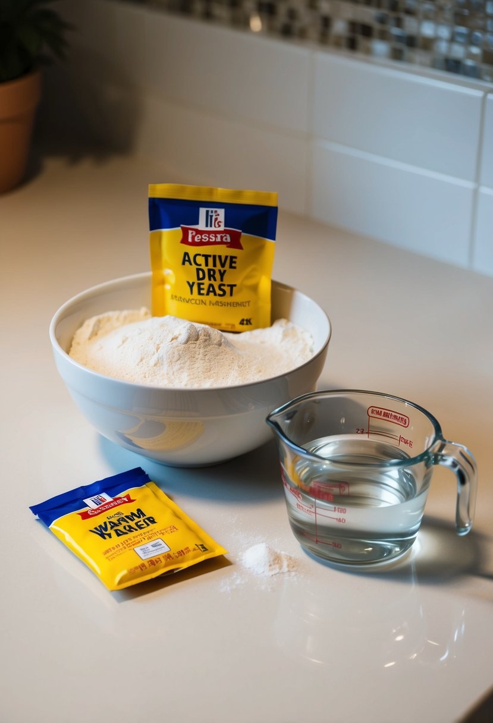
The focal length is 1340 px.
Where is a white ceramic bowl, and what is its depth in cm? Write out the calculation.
Location: (182, 409)
Opposite edges: (60, 374), (312, 390)
Size in pixels = sqrt((312 - 60)^2 + (390 - 374)^2) = 253 px
True size: about 16.9 cm
Depth = focal length * true size / size in pixels = 1340 * 16.9 / 253 = 89.5 cm
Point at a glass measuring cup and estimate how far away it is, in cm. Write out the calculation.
Location: (364, 472)
Opposite edges: (278, 446), (473, 505)
Size in pixels = sqrt((473 - 278)^2 + (505 - 446)^2) = 204 px
True size: about 12.9 cm
Depth = focal length * true size / size in pixels = 1340 * 12.9 / 204 = 84.7 cm
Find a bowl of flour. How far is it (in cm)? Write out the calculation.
Location: (184, 370)
Opposite edges: (56, 364), (317, 379)
Size in pixels = sqrt((317 - 56)^2 + (379 - 364)^2) = 261 px
True size: about 17.9 cm
Depth = focal length * true size / size in pixels = 1340 * 17.9 / 261 = 91.9 cm
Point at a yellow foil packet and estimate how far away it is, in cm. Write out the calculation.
Location: (126, 529)
Opposite edges: (30, 508), (223, 554)
Size in pixels = sqrt((223 - 30)^2 + (554 - 508)^2) = 198 px
True size: about 13.0 cm
Depth = focal length * true size / size in pixels = 1340 * 13.0 / 198 = 88.0 cm
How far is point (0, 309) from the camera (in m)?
1.193
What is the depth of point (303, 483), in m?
0.837
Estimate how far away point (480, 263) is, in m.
1.249
